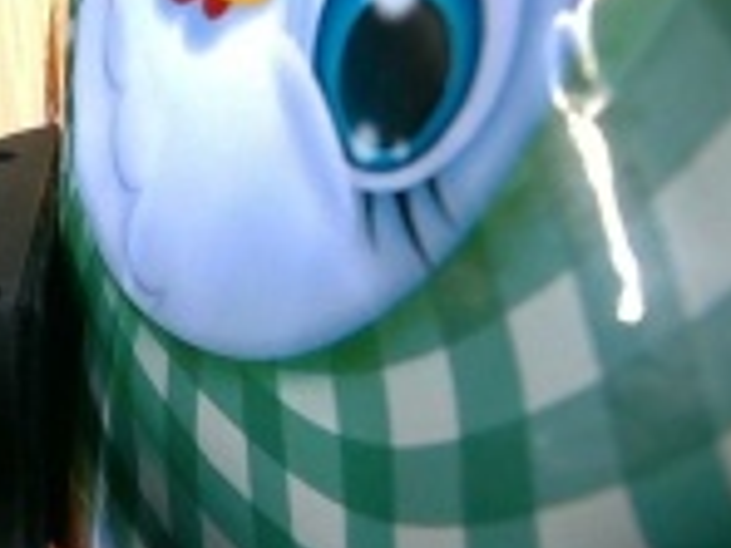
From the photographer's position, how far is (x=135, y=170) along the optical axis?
0.08 metres

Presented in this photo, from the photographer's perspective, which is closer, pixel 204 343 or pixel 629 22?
pixel 629 22

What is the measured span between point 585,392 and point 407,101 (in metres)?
0.02

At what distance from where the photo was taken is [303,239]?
0.220 feet

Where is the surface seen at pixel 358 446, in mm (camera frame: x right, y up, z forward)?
(-1, -10, 67)

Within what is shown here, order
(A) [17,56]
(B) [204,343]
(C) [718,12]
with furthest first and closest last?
(A) [17,56] > (B) [204,343] > (C) [718,12]

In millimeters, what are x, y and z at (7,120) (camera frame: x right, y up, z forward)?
(-144, 61, 413)

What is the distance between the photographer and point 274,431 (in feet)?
0.23

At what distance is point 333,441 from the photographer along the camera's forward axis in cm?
6.8

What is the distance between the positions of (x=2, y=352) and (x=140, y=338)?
14mm

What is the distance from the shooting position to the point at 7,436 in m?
0.09

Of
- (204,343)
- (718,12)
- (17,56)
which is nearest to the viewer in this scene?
(718,12)

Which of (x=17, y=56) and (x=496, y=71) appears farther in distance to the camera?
(x=17, y=56)

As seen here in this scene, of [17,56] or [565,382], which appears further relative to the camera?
[17,56]

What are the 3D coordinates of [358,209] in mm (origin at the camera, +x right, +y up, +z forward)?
(-1, 4, 64)

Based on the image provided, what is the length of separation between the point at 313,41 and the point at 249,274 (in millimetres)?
16

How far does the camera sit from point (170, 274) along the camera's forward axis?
7.6 centimetres

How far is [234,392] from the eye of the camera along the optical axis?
7.3cm

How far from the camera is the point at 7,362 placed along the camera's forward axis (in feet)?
0.28

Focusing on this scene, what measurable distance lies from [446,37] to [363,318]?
0.67 inches

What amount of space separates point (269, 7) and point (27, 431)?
0.140 feet

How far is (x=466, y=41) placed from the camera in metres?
0.06
